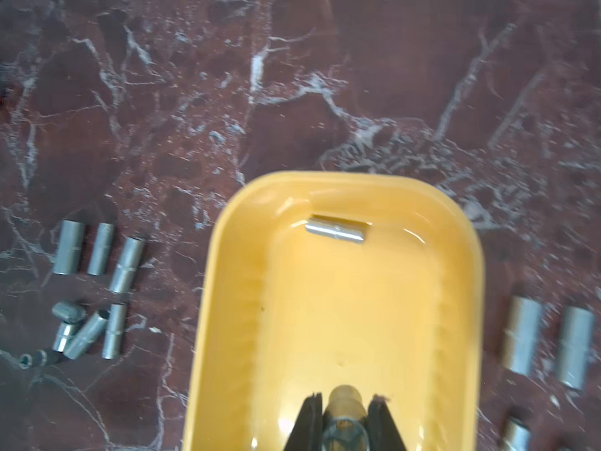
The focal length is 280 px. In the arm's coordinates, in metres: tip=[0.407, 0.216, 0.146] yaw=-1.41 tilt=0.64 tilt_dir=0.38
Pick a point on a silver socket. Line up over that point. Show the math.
Silver socket: pixel (345, 437)
Going straight down, the gripper lands at: (344, 411)
Error right in the image ≈ 0.003 m
Error up in the image ≈ -0.001 m
Image right, in the arm's axes = (cos(yaw), sin(yaw)) = (cos(-1.41), sin(-1.41)) = (0.160, -0.987)
Image up, in the arm's axes = (-sin(yaw), cos(yaw)) = (0.987, 0.160)
Move = error right × image right + error up × image up = 0.003 × (0.160, -0.987) + (-0.001) × (0.987, 0.160) = (-0.001, -0.003) m
Target = tip + move = (0.407, 0.216) + (-0.001, -0.003) = (0.406, 0.213) m
Distance to move = √((-0.001)² + (-0.003)²) = 0.003 m
Lined up before moving (within 0.02 m)? 0.003 < 0.02, so yes
